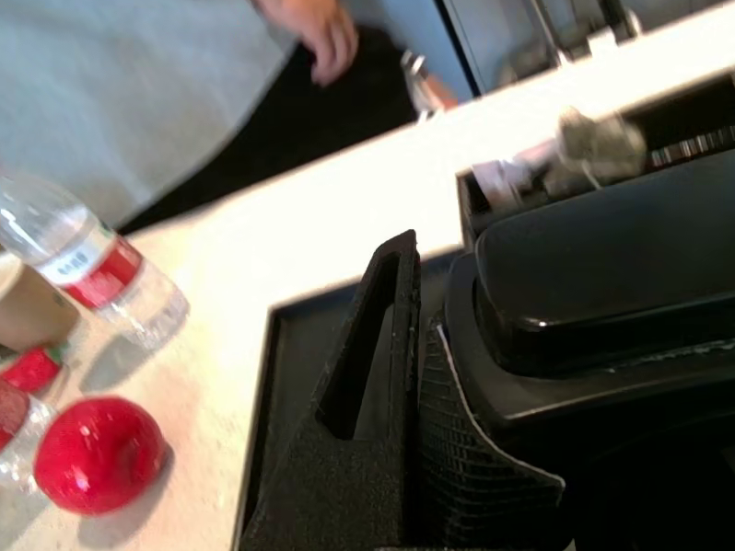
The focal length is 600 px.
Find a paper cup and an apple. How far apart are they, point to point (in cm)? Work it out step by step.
Paper cup: pixel (4, 304), depth ≈ 52.1 cm
Apple: pixel (99, 454), depth ≈ 38.9 cm
Gap in the image plane ≈ 18.5 cm
Depth gap = 52.1 − 38.9 = 13.2 cm
Distance = √(gap in the image plane² + depth gap²) = √(18.5² + 13.2²) = 22.7 cm
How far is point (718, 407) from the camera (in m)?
0.065
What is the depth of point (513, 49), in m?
1.763
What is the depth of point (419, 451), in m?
0.084
